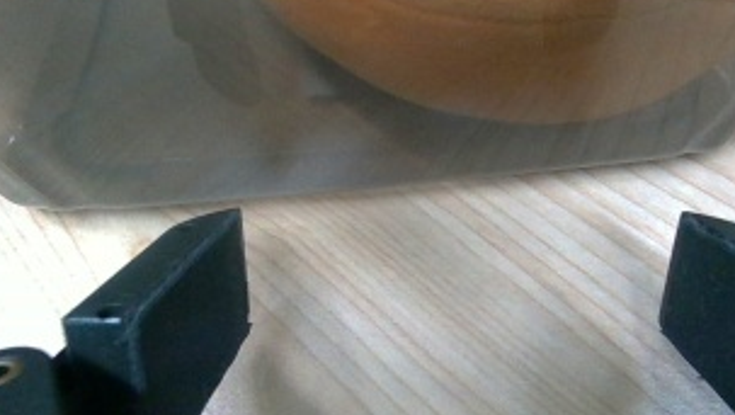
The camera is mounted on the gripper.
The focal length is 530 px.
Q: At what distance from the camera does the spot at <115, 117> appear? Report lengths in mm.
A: 95 millimeters.
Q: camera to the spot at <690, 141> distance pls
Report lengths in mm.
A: 120 millimeters.
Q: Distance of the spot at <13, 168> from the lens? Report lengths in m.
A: 0.107 meters.
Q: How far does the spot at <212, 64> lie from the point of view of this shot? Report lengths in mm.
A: 75 millimeters.
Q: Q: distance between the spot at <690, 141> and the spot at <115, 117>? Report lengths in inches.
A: 4.8 inches.
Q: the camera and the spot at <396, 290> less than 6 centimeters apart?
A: No.
